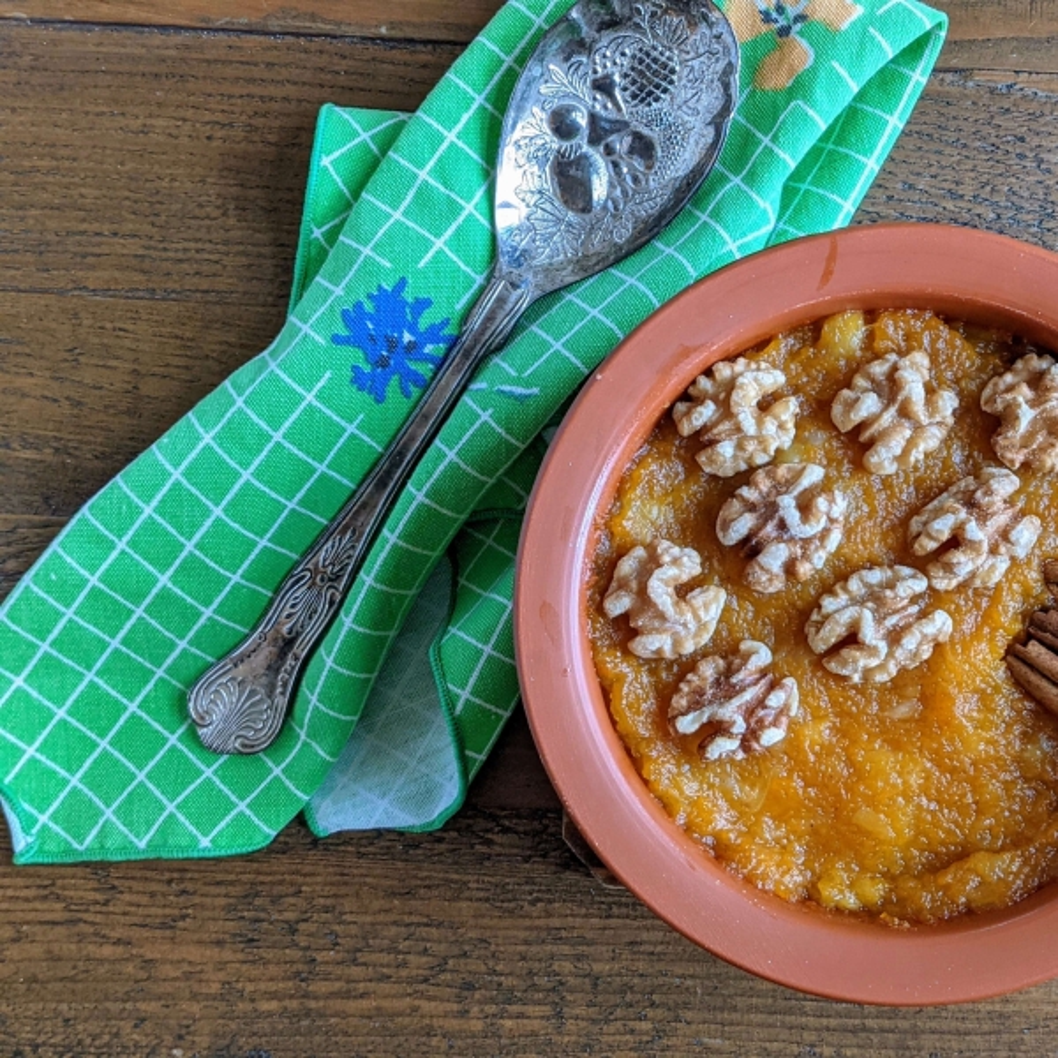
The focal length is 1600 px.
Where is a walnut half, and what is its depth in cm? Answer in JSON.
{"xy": [877, 625], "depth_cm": 33.0}
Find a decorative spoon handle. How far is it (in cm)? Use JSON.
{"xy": [341, 552], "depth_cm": 39.5}
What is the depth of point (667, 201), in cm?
38.8
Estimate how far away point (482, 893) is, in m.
0.403
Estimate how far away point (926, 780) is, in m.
0.338
